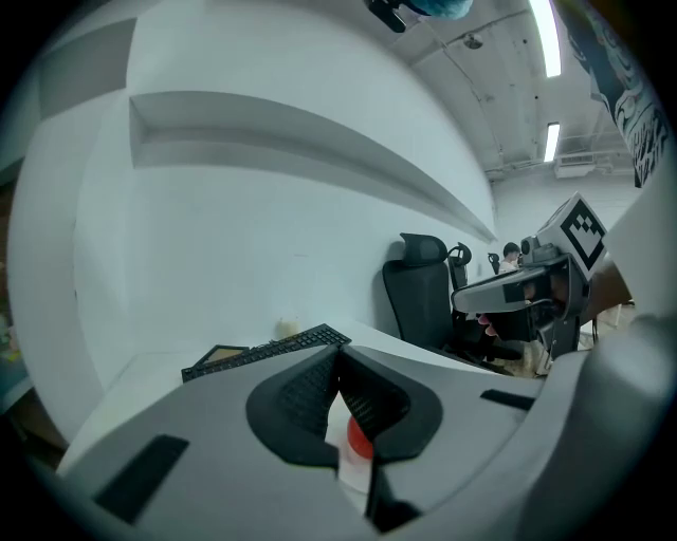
What's the distance from my viewpoint to the point at <412, 328> in m? Return JSON.
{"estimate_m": 0.726}
What's the z-distance of the point at <389, 263> from the camera in m? Return JSON.
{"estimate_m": 0.736}
Which is closest to the camera between the point at <200, 271> and the point at <308, 173>? Return JSON.
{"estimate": "point at <200, 271>"}
Length of the straight line joining the point at <389, 263> and the point at <412, 328> in m? Return JSON.
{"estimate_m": 0.342}
Using depth, how far is the point at <290, 291> from the point at <308, 173> in m? Return JSON.
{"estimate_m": 0.452}
Estimate the distance between the camera and the point at <353, 240>. Give it in m. Return JSON.
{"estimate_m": 0.688}
distance camera the point at <290, 291>
Give it in m. Return JSON.
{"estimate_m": 0.540}
Estimate the true distance between the point at <326, 296> and the point at <200, 271>. Give it in m. Return JSON.
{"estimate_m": 0.439}
